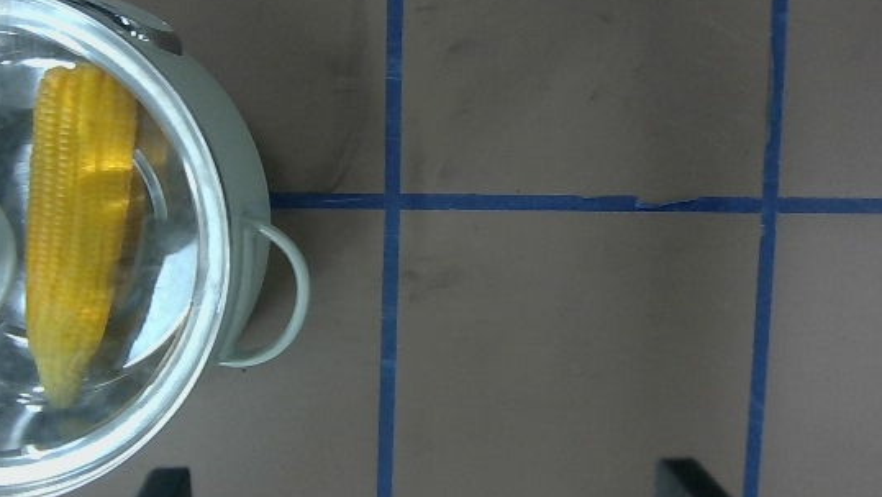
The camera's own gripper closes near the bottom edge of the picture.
What lateral offset do the fingertips have to make up to be aligned with the corn at (86, 115) (meters)? Answer in JSON. Positive means right.
Answer: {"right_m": -0.142}
Please estimate how far the corn at (86, 115) lies ahead of the gripper tips along its pointing axis. (in meters) Answer in JSON.
Answer: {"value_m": 0.205}
How far vertically does the corn at (86, 115) sit from the gripper's forward line, in the gripper's own frame (meters)? Answer in JSON. Positive means down.
Answer: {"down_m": -0.079}
